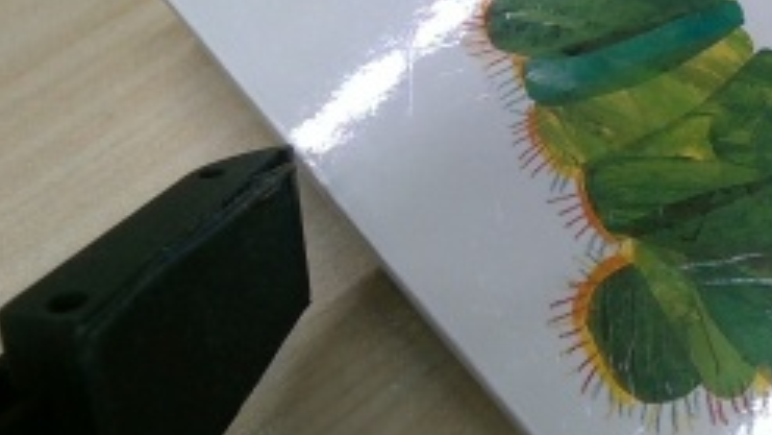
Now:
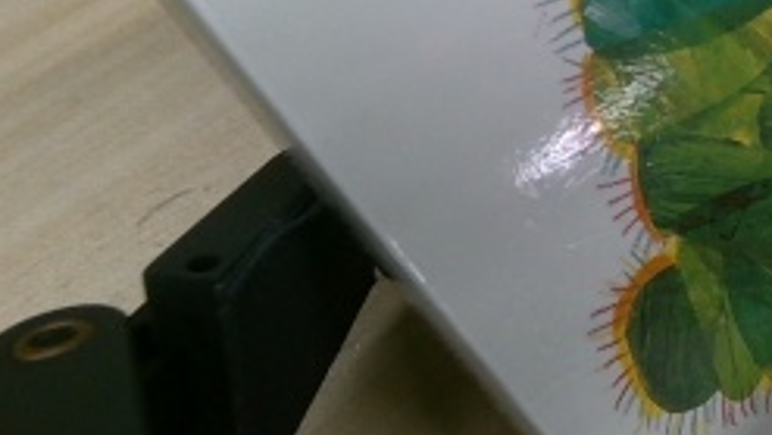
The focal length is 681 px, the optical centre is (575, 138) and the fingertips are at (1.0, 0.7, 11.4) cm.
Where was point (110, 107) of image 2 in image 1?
[144, 123]
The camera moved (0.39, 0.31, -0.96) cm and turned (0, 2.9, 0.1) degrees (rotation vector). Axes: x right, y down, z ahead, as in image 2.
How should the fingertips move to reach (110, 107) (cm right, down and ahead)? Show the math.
Match in image 1: (144, 123)
Lens distortion: small
Without the rotation = (144, 123) rotated by (0, -2.9, -0.1) degrees = (94, 123)
Parallax in x = 94 - 110 = -16 px
Pixels from centre = 94 - 575 = -481 px
Depth = (focal length · move right - pixels from centre · move ahead) / parallax = (681 · 0.39 - (-481) · (-0.96)) / (-16) = (265.59 - 461.76) / (-16) = -196.17 / (-16) = 12.3 cm
Right of the camera = (x - centre x) · depth / focal length = (110 - 575) · 12.3 / 681 = -8.4 cm
Down from the camera = (y - centre y) · depth / focal length = (107 - 138) · 12.3 / 681 = -0.6 cm
From the fingertips = (right, down, depth) - fingertips = (-8.4, -0.6, 12.3) - (1.0, 0.7, 11.4) = (-9.4, -1.3, 0.9) cm
Between the fingers? no
